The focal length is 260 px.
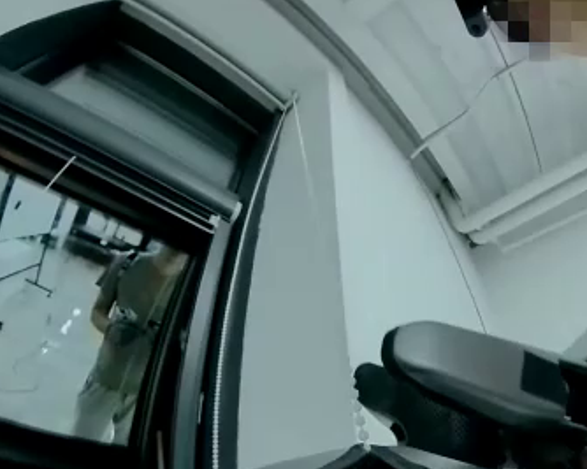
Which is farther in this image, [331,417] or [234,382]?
[234,382]

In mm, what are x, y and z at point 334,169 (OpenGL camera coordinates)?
(68, 115, -477)

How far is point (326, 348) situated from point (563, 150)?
7.055ft

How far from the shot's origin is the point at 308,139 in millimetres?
681

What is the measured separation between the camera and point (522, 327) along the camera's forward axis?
45.42 inches

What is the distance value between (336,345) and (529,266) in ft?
6.025

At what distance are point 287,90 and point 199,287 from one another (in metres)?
0.924

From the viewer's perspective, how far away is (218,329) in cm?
44.9

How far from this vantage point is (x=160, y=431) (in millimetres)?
442

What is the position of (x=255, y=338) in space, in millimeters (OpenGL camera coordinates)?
(-65, -159, -407)

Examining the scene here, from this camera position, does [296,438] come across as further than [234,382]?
No

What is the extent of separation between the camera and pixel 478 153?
1.487 m

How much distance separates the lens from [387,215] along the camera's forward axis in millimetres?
560

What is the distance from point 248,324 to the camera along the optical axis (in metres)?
0.450

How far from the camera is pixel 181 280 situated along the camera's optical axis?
2.087 ft

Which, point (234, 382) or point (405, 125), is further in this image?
point (405, 125)

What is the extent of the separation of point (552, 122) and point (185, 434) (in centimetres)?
219.5
